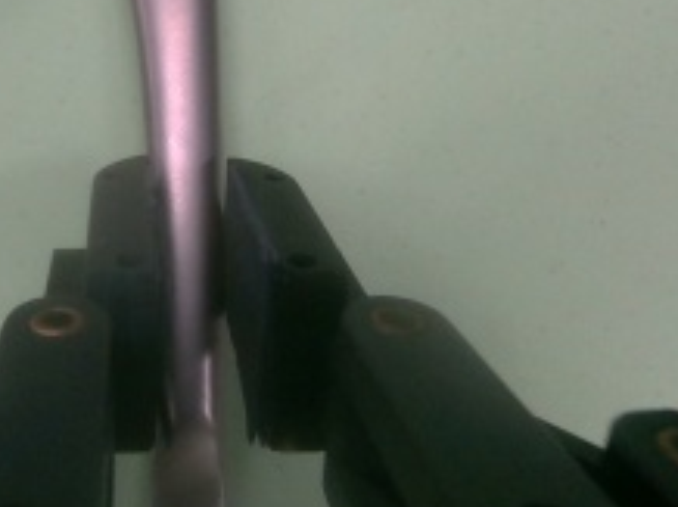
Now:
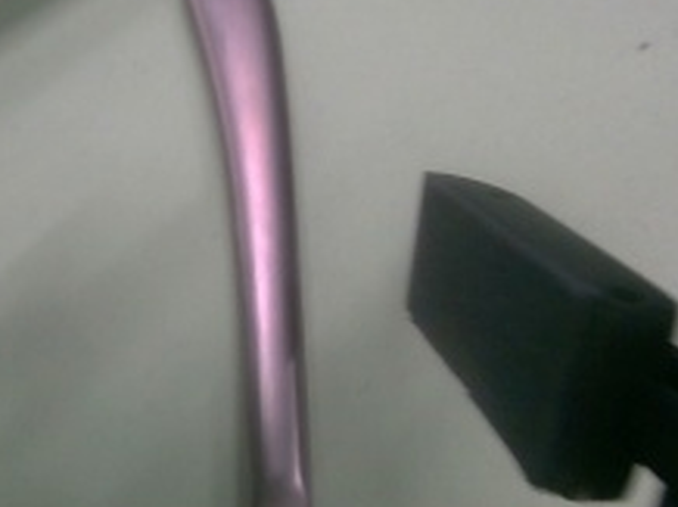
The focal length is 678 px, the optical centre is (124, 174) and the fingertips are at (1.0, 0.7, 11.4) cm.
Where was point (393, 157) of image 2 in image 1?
[339, 72]
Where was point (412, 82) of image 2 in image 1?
out of view
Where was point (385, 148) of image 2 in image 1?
[328, 57]
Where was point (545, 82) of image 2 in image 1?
out of view
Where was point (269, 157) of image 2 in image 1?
[191, 55]
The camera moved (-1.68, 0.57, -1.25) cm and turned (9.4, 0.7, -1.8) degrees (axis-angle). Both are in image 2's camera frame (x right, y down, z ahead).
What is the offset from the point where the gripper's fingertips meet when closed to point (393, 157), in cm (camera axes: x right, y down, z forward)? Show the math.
Match in image 1: (339, 72)
Lens distortion: small
Without the rotation = (339, 72) rotated by (-9.4, -0.7, 1.8) degrees = (329, 191)
Parallax in x = 329 - 393 = -64 px
Pixels from centre = 329 - 124 = 205 px
Depth = (focal length * move right - pixels from centre * move ahead) / parallax = (678 * (-1.68) - 205 * (-1.25)) / (-64) = (-1139.04 - (-256.25)) / (-64) = -882.79 / (-64) = 13.8 cm
Right of the camera = (x - centre x) * depth / focal length = (393 - 124) * 13.8 / 678 = 5.5 cm
Down from the camera = (y - centre y) * depth / focal length = (157 - 174) * 13.8 / 678 = -0.3 cm
From the fingertips = (right, down, depth) - fingertips = (5.5, -0.3, 13.8) - (1.0, 0.7, 11.4) = (4.5, -1.0, 2.4) cm
Between the fingers? no
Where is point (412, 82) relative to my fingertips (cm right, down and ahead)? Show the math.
Match in image 1: out of view, so can't triangulate
Depth by eye ~ 14.5 cm
Right of the camera = (x - centre x) * depth / focal length = (412 - 124) * 14.5 / 678 = 6.2 cm
Down from the camera = (y - centre y) * depth / focal length = (82 - 174) * 14.5 / 678 = -2.0 cm
From the fingertips = (right, down, depth) - fingertips = (6.2, -2.0, 14.5) - (1.0, 0.7, 11.4) = (5.2, -2.7, 3.1) cm
Between the fingers? no
